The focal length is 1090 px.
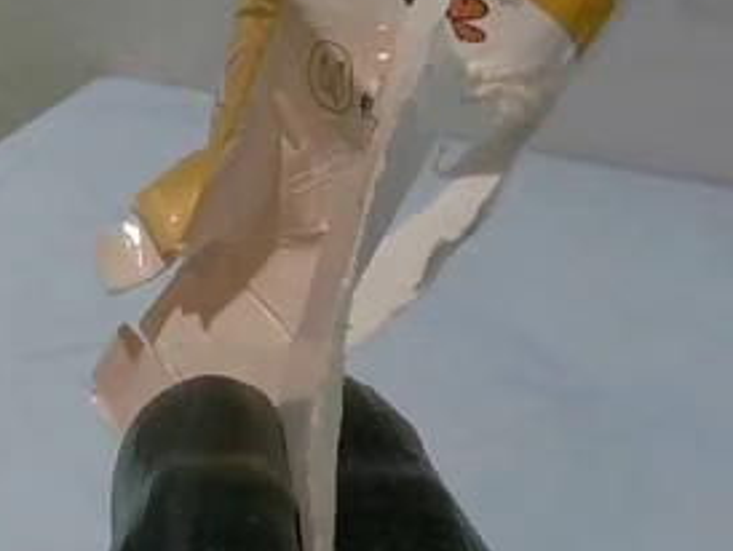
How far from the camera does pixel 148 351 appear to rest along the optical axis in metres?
0.145

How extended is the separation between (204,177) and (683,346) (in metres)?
0.378

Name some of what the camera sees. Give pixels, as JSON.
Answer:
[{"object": "torn wrapper", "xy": [397, 22]}]

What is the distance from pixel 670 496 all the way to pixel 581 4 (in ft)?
0.848

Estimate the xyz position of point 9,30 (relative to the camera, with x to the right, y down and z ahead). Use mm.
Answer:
(-274, -189, 815)

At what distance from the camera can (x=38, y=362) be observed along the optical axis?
13.74 inches

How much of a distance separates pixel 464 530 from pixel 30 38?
2.672 feet

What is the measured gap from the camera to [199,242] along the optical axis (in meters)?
0.143

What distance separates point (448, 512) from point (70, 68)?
0.805 metres

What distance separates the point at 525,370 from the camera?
42.7cm

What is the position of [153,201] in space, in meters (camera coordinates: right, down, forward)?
(-0.031, -0.011, 0.156)

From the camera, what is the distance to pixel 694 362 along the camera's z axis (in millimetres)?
472

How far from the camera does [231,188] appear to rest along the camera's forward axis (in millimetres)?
140

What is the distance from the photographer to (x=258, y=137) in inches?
5.46

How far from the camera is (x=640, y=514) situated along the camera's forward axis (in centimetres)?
34.3
